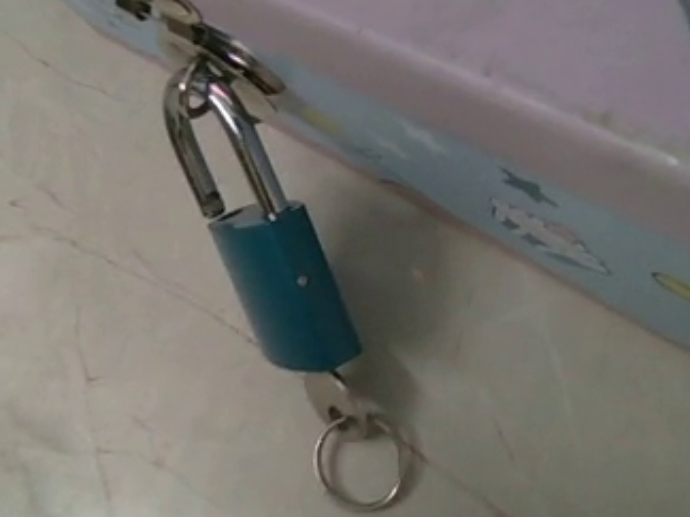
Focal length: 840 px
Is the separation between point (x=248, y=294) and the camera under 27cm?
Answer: yes
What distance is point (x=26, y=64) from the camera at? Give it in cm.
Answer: It's 19.9cm away.
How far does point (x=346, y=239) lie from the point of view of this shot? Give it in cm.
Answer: Maybe 15.2cm.
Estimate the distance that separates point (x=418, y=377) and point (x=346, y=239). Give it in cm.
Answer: Roughly 2.9cm in a straight line.
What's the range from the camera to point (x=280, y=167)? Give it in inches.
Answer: I'd estimate 6.4in.
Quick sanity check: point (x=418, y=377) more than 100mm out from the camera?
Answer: yes
